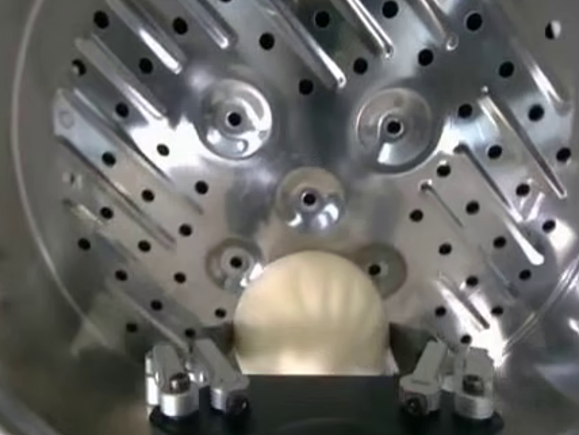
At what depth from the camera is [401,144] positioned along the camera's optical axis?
0.202 metres

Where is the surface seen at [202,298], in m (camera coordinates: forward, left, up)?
(0.237, 0.047, -0.044)

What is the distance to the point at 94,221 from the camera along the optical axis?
222 mm

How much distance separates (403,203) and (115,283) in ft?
0.509

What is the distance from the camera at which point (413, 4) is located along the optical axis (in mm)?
180

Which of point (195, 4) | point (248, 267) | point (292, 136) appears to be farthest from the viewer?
point (248, 267)

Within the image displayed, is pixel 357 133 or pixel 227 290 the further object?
pixel 227 290

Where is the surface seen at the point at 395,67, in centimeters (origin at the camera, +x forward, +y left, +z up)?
(18.9, -4.5, 6.4)

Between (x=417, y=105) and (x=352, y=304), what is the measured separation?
0.101 metres

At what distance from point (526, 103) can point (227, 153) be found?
13.4 cm

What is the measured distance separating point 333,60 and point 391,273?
108mm

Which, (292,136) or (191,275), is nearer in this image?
(292,136)

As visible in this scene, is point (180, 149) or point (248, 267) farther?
point (248, 267)

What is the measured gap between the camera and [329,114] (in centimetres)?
19.8

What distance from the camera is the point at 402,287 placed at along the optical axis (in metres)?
0.230

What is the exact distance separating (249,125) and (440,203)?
98mm

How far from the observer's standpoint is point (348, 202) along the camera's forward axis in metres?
0.214

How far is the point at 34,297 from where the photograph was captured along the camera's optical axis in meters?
0.212

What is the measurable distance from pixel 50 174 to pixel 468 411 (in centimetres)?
20.4

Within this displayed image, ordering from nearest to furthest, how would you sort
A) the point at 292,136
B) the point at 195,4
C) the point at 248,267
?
the point at 195,4
the point at 292,136
the point at 248,267

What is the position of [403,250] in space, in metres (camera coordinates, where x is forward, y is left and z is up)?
(0.222, -0.057, -0.016)

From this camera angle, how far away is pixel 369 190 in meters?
0.211

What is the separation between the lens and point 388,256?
0.735 feet
